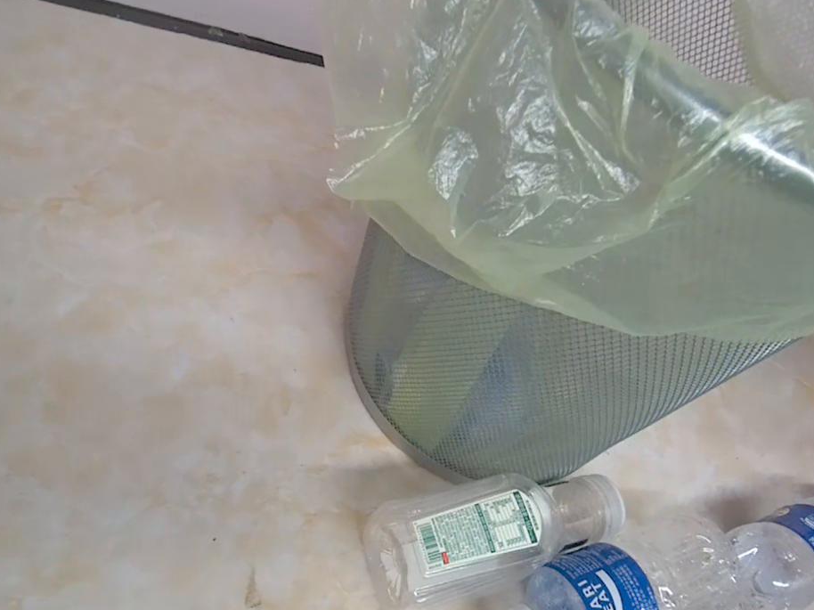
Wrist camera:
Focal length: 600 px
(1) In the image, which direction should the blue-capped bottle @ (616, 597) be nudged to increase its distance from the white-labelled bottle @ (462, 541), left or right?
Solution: right
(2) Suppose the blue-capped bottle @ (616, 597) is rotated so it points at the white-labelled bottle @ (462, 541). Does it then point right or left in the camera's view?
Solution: left
